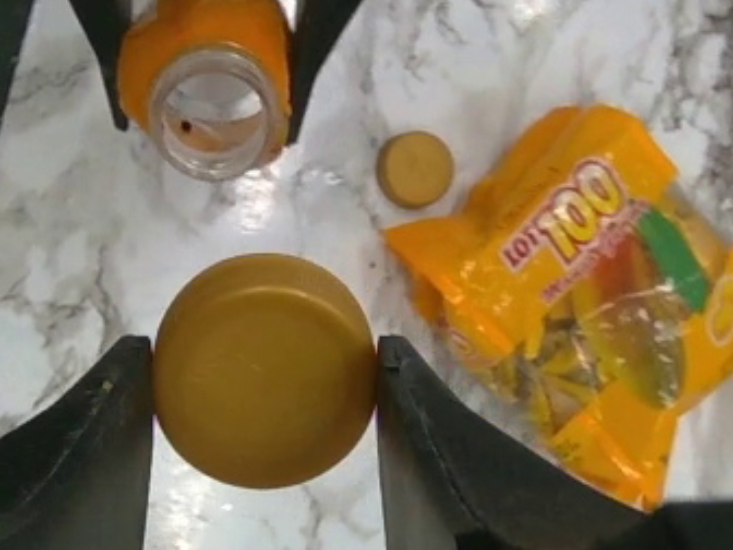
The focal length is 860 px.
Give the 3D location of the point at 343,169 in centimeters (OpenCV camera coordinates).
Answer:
(-1.2, -5.5, 44.6)

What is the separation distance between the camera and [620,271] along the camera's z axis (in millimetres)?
410

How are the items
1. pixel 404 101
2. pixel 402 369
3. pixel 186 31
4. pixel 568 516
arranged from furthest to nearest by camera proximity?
pixel 404 101 → pixel 186 31 → pixel 402 369 → pixel 568 516

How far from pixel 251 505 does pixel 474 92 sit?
247mm

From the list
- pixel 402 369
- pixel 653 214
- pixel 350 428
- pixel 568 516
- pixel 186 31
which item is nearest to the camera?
pixel 568 516

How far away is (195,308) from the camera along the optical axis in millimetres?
138

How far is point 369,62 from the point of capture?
0.450 m

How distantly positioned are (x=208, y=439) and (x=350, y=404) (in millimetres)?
25

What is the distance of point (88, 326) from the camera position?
409mm

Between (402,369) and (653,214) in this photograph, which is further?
(653,214)

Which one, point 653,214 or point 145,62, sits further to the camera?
point 653,214

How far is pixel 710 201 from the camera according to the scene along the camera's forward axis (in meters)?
0.512

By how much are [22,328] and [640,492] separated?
30.9 cm

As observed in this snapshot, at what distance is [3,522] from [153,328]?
0.350 meters

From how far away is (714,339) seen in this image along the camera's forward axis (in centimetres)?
42.1

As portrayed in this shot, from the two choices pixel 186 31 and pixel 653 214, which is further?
pixel 653 214

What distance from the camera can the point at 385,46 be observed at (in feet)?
1.484

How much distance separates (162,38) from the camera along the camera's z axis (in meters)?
0.260

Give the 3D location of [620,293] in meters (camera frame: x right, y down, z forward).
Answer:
(0.119, 0.008, 0.413)

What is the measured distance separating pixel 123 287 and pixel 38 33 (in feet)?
0.426

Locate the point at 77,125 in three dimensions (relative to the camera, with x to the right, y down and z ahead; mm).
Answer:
(-141, -73, 407)

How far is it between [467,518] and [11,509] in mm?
42

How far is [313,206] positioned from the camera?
1.449 feet
